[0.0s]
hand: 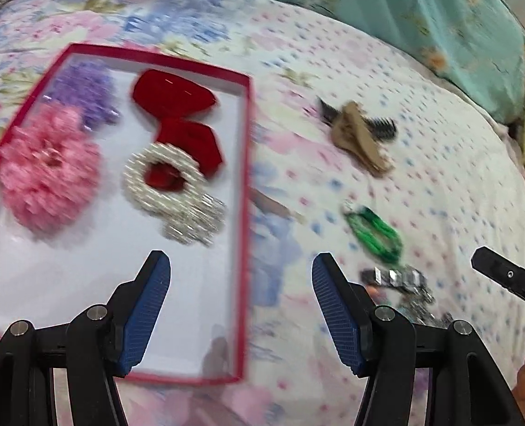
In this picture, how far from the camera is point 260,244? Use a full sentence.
From the lens, point 260,244 is about 23.8 cm away.
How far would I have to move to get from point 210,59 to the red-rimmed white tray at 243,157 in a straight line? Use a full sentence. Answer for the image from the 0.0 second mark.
The vector from point 210,59 to the red-rimmed white tray at 243,157 has a length of 15.9 cm.
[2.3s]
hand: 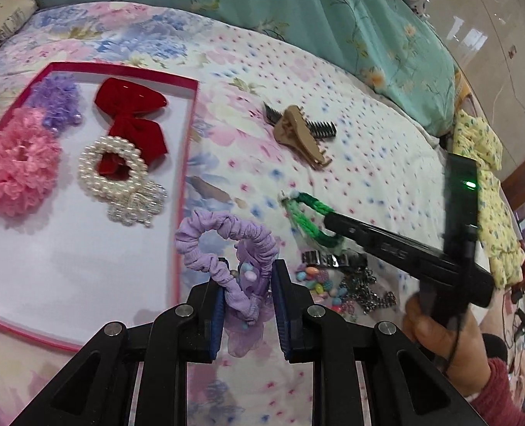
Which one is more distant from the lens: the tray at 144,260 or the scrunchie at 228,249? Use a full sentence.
Between the tray at 144,260 and the scrunchie at 228,249, the more distant from the lens is the scrunchie.
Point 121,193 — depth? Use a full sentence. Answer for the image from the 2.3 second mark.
The photo places point 121,193 at a depth of 16.7 cm.
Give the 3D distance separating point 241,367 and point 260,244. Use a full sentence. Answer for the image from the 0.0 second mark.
Measured in 3D, the distance from point 241,367 to point 260,244 is 10.3 cm.
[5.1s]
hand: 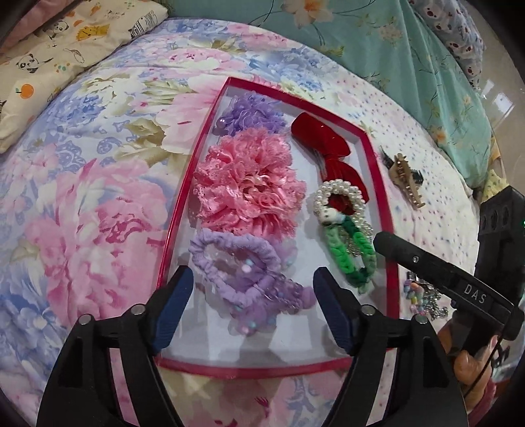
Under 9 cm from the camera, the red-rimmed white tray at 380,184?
No.
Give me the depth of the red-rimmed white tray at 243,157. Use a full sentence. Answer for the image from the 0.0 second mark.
From the lens, the red-rimmed white tray at 243,157 is about 25.8 cm away.
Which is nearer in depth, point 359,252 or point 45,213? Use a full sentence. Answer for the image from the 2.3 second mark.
Between point 45,213 and point 359,252, the nearer to the camera turns out to be point 45,213.
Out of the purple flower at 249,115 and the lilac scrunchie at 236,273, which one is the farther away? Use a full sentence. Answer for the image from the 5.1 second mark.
Depth comparison of the purple flower at 249,115 and the lilac scrunchie at 236,273: the farther is the purple flower.
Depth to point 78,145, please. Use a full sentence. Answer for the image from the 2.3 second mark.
Relative to the camera, point 78,145 sits at a depth of 17.3 cm.
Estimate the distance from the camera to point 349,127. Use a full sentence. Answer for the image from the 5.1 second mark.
Point 349,127 is at a depth of 25.1 cm.
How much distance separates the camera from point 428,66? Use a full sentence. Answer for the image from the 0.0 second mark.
The distance between the lens and point 428,66 is 54.8 cm.
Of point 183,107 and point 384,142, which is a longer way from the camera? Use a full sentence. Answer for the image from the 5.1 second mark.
Between point 384,142 and point 183,107, the one that lies farther from the camera is point 384,142.
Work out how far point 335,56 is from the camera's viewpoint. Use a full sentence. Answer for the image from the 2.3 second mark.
Measured from the camera, point 335,56 is 47.9 cm away.
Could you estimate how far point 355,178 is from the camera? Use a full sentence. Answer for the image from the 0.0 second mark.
Point 355,178 appears at a camera distance of 32.1 cm.
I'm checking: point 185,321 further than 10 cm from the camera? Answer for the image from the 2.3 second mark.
No.
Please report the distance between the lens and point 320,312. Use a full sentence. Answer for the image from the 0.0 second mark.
The distance between the lens and point 320,312 is 23.0 cm.
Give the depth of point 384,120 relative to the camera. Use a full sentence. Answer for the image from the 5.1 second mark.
From the look of it, point 384,120 is 37.5 cm from the camera.
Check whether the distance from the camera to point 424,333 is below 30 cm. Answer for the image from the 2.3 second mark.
Yes.
